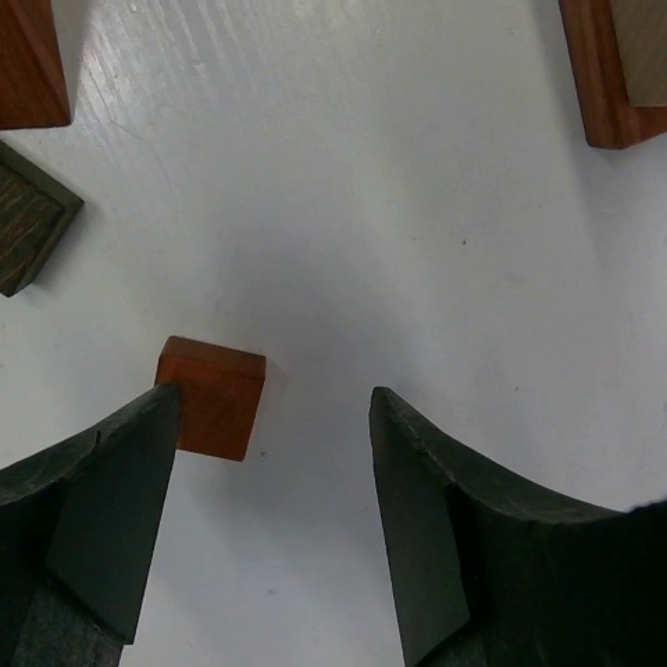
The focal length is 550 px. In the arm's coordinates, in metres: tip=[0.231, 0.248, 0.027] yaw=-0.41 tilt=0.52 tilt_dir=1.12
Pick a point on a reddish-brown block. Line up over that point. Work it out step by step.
Reddish-brown block: at (220, 381)
Spot straight below the gripper: (273, 371)
Offset right in the image ≈ -0.014 m
Offset up in the image ≈ 0.003 m
Image right, in the arm's axes = (cos(yaw), sin(yaw)) = (cos(-0.41), sin(-0.41)) = (0.917, -0.399)
Image up, in the arm's axes = (-sin(yaw), cos(yaw)) = (0.399, 0.917)
Move = offset right * image right + offset up * image up = -0.014 * (0.917, -0.399) + 0.003 * (0.399, 0.917) = (-0.012, 0.008) m
Target = tip + move = (0.231, 0.248) + (-0.012, 0.008) = (0.219, 0.256) m
Length of the move = sqrt((-0.012)^2 + 0.008^2) = 0.014 m
Lined up before the move (within 0.02 m)? 0.014 < 0.02, so yes
